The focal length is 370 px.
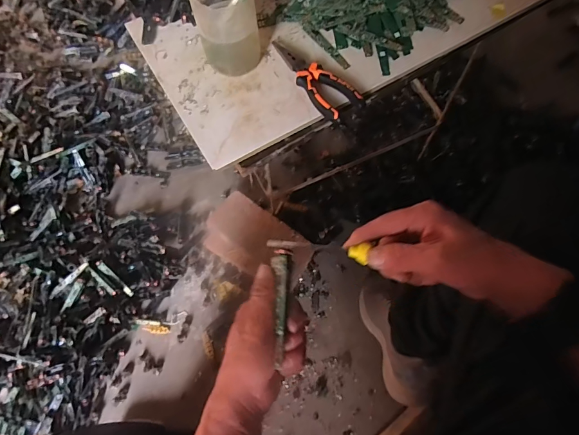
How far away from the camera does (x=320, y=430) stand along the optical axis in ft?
2.278

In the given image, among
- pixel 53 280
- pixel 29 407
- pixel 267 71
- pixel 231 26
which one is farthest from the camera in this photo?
pixel 53 280

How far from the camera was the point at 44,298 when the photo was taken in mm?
740

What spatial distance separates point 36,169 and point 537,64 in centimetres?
126.1

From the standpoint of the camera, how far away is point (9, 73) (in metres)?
1.030

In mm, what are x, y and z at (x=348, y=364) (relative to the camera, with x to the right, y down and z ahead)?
(117, 292, 739)

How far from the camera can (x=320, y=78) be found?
475mm

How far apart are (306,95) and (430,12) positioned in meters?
0.220

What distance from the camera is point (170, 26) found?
1.715 feet

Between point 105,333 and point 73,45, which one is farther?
point 73,45

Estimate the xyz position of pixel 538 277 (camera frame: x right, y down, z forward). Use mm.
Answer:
(194, 46, 290)

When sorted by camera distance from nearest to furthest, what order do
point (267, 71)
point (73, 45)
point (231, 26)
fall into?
point (231, 26), point (267, 71), point (73, 45)

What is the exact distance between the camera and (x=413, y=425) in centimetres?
65.8

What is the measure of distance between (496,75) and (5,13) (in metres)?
1.413

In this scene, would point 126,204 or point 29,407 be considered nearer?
point 29,407

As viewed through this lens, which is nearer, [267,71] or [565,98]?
[267,71]

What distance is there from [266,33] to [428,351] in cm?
52.8

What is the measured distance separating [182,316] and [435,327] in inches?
19.93

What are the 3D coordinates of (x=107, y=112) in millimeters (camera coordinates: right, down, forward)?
(-471, -271, 964)

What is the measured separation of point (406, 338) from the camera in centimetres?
61.0

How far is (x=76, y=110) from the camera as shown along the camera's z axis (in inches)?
37.97

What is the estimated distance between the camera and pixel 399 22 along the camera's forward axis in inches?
19.99

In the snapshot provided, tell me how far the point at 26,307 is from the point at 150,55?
1.832ft
